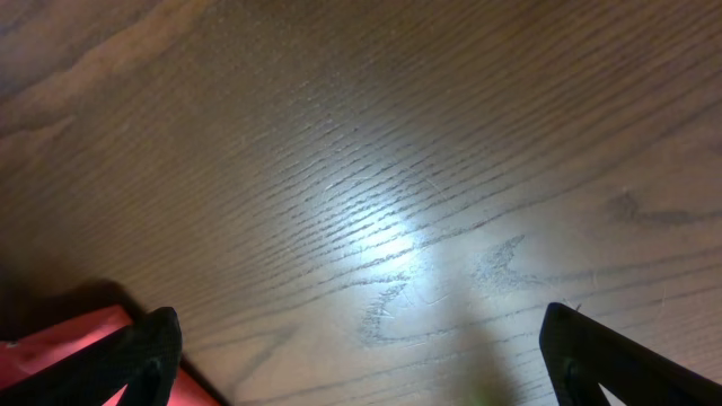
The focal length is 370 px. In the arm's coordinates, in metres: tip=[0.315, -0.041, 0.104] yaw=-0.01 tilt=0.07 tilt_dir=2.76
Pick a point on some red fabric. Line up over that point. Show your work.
Red fabric: pixel (31, 354)
Spot straight below the gripper: (372, 181)
Gap right in the picture ≈ -0.201 m
Gap up in the picture ≈ -0.101 m
Picture right, in the arm's axes = (cos(yaw), sin(yaw)) = (cos(-0.01), sin(-0.01)) = (1.000, -0.010)
Picture up, in the arm's axes = (-sin(yaw), cos(yaw)) = (0.010, 1.000)
Move = gap right · picture right + gap up · picture up = -0.201 · (1.000, -0.010) + (-0.101) · (0.010, 1.000) = (-0.202, -0.099) m
New position = tip + move = (0.315, -0.041) + (-0.202, -0.099) = (0.113, -0.140) m
Distance to move = √((-0.202)² + (-0.099)²) = 0.225 m
Lined up already (within 0.02 m)? 0.225 ≥ 0.02, so no
